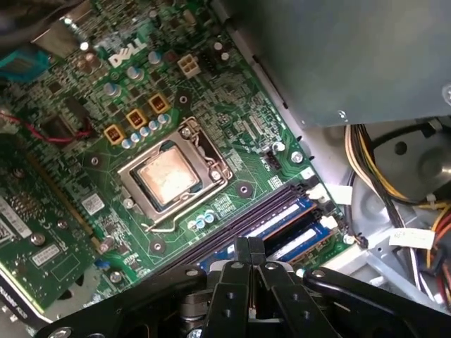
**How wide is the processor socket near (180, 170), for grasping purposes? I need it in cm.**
4.7 centimeters

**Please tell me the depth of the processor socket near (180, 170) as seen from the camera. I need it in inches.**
7.5 inches

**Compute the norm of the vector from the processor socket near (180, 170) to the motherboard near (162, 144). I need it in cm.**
2.2 centimeters

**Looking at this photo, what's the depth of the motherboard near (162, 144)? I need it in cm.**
18.9 centimeters

